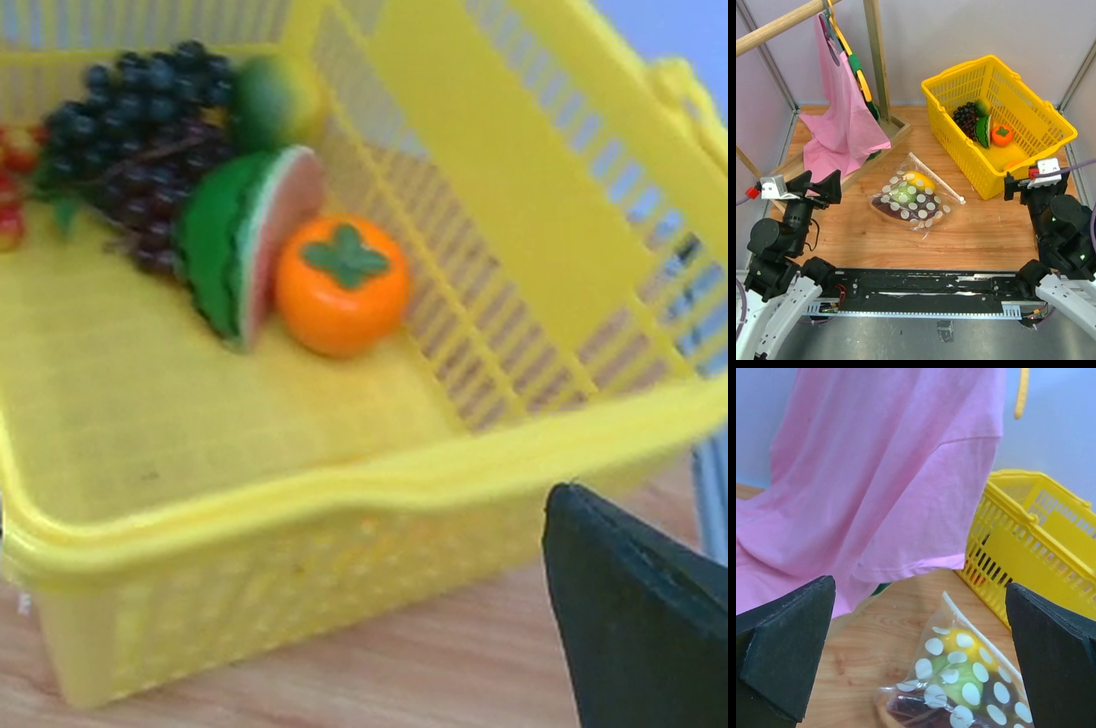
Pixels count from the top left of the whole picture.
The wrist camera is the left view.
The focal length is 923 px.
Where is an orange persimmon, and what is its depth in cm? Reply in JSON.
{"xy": [344, 287], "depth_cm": 52.7}
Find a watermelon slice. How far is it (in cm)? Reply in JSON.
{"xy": [249, 239], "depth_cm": 52.7}
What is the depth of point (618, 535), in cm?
11.9
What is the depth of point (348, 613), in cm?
42.9
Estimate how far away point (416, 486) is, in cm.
23.8
